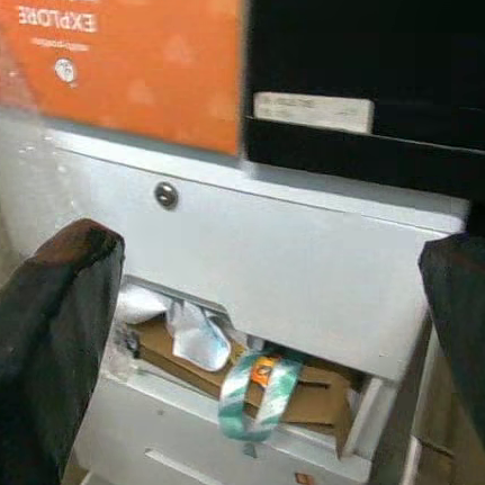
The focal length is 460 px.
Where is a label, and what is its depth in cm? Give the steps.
Location: (313, 109)
Endpoints: (254, 103), (373, 117)
Span in pixels = √((373 − 254)² + (117 − 103)²) = 120 px
Real span ≈ 7.1 cm
Depth = focal length × real span ÷ span in pixels = 460 × 7.1 ÷ 120 = 27.2 cm
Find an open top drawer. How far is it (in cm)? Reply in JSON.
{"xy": [248, 394], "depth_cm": 44.0}
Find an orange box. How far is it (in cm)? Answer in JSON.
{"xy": [122, 45], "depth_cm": 29.9}
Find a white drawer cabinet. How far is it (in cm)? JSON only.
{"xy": [302, 249], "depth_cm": 33.8}
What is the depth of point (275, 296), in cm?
37.4
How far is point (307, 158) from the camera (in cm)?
28.8
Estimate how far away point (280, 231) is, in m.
0.337
